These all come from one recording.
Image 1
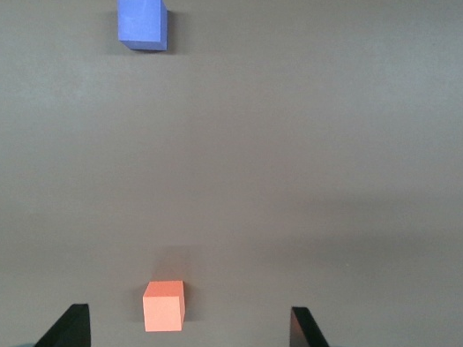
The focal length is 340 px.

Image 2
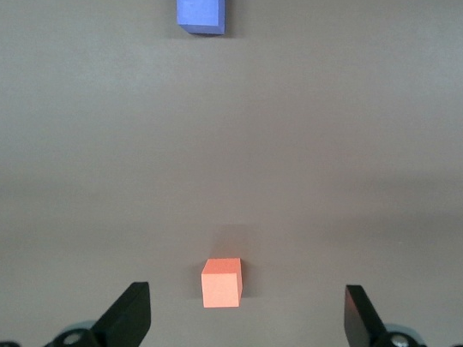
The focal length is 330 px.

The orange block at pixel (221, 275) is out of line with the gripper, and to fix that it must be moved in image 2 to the right.
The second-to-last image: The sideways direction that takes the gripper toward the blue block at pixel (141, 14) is left.
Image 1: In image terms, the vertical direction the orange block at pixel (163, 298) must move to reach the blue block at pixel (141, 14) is up.
